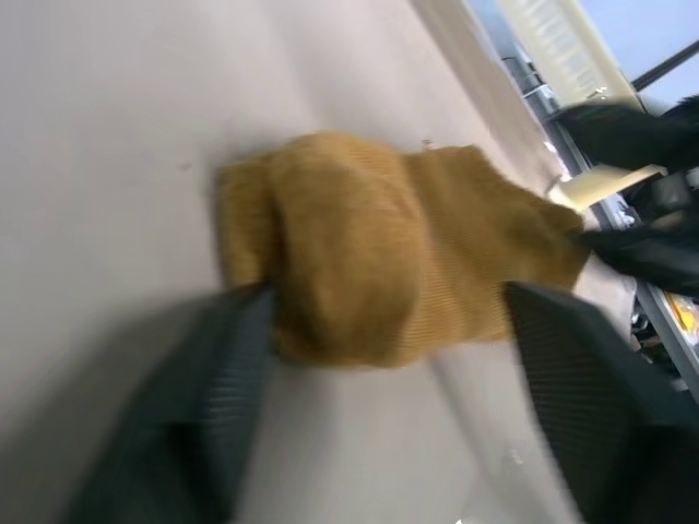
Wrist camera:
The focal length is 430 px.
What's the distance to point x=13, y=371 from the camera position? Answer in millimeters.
61 millimeters
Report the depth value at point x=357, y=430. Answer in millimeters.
101 millimeters
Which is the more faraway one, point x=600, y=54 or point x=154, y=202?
point x=600, y=54
